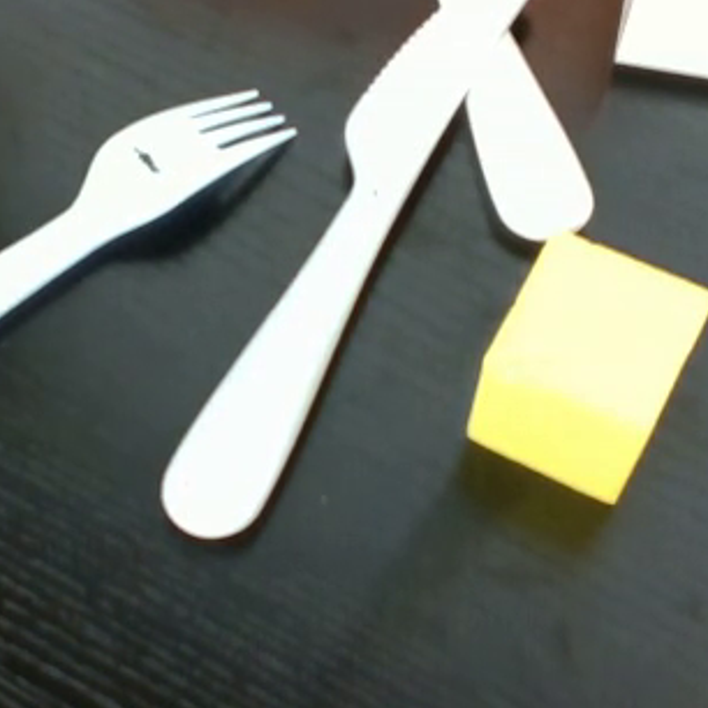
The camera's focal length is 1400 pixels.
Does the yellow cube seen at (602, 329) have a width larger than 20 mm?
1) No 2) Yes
2) Yes
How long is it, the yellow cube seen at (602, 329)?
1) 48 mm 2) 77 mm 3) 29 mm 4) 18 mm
1) 48 mm
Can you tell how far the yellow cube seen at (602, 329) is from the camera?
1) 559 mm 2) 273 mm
2) 273 mm
